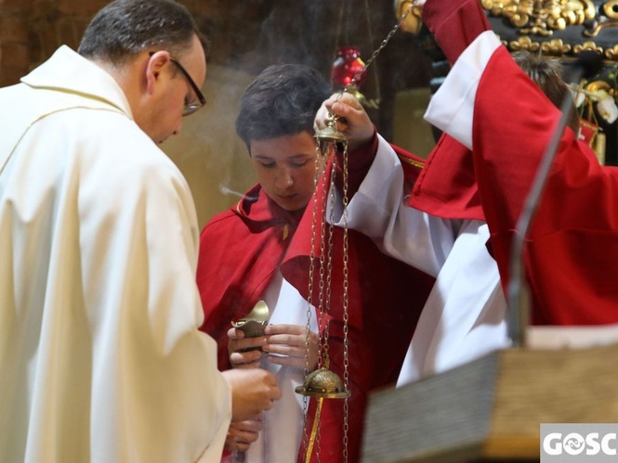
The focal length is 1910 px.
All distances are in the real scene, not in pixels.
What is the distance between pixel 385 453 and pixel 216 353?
2.40 metres

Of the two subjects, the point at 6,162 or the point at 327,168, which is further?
the point at 327,168

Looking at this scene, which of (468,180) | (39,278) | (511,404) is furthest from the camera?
(468,180)

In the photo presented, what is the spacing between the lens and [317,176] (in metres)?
5.80

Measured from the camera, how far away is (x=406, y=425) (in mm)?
2096

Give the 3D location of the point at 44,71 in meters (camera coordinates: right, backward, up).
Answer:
(-0.70, -5.06, 0.42)

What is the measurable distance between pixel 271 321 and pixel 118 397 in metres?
1.90

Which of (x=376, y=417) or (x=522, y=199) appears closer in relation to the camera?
(x=376, y=417)

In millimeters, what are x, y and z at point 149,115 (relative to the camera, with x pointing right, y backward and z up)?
(-423, -5071, 308)

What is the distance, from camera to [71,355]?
445 centimetres

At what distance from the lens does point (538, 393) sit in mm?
1847

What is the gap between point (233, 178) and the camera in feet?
26.9

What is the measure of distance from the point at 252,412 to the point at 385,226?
1.12 m

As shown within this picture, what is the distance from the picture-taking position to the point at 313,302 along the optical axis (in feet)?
19.0

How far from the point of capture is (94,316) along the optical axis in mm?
4384

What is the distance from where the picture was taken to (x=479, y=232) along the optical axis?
5.44m

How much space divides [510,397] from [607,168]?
304cm

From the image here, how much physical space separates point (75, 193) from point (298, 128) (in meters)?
1.89

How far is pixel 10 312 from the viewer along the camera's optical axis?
451cm

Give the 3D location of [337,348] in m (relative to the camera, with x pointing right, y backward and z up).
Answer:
(0.09, -5.84, -0.36)

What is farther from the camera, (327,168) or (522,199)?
(327,168)

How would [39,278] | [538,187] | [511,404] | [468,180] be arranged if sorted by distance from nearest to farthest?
[511,404]
[538,187]
[39,278]
[468,180]

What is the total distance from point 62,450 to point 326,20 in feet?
15.8
